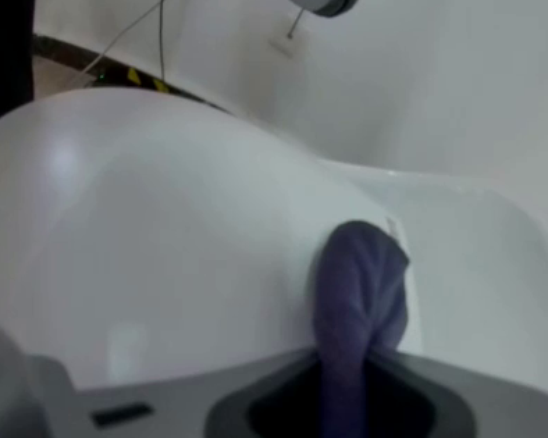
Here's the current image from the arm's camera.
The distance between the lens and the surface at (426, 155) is 59.2 cm.
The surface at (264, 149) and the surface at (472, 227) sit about 24.0 cm from each other.
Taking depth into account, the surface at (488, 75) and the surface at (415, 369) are 77.2 cm apart.
